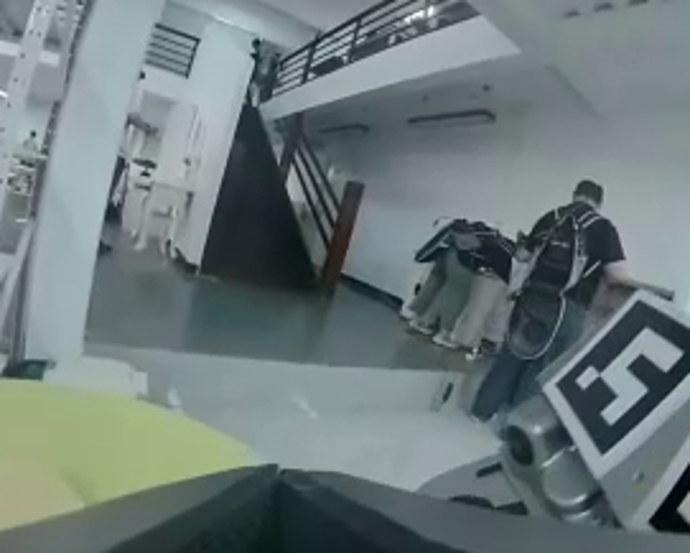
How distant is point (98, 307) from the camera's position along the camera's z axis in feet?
5.829

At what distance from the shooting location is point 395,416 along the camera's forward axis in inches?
95.31

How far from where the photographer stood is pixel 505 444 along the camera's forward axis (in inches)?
6.52

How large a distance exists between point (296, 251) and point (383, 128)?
7.773ft

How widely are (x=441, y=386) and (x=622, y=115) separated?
9.377 feet

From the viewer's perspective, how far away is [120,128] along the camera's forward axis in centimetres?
114.6

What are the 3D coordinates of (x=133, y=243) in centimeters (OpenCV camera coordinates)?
(-226.1, -35.4, 371.6)

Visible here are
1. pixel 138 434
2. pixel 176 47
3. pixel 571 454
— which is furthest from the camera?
pixel 176 47

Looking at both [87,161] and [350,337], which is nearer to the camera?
[87,161]

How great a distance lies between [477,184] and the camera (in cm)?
417.4

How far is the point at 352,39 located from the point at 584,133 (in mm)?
3128

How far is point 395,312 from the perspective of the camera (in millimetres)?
4356

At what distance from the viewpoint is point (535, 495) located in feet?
0.465

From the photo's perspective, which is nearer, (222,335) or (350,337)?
(222,335)

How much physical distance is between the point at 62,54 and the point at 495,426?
3.244 m

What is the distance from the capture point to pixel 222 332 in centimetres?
209.1

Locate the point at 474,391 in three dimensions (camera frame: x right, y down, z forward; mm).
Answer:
(997, 868, 2848)

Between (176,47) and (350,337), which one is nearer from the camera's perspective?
(350,337)

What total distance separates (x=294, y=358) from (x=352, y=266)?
12.013 feet

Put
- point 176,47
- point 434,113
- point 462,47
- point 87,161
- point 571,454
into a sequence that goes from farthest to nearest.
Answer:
point 176,47, point 434,113, point 462,47, point 87,161, point 571,454

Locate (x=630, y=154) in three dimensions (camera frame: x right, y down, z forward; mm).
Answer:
(2510, -1030, 2940)

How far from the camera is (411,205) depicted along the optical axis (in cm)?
489.9

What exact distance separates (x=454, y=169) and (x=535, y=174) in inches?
40.30
